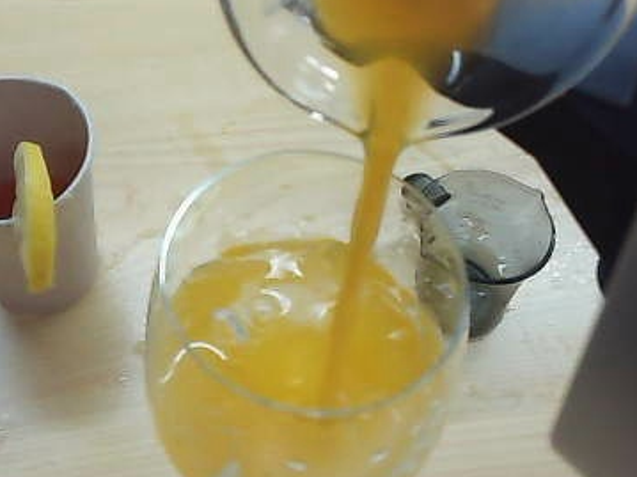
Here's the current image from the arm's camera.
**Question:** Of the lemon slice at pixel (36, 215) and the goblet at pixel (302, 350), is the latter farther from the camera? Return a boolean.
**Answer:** False

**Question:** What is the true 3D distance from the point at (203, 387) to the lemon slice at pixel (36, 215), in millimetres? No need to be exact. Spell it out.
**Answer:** One hundred fourteen millimetres

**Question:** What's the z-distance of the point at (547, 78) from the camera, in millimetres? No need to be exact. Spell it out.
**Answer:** One hundred forty-three millimetres

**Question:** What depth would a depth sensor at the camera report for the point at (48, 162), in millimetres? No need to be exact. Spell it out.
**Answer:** Three hundred fifty-two millimetres

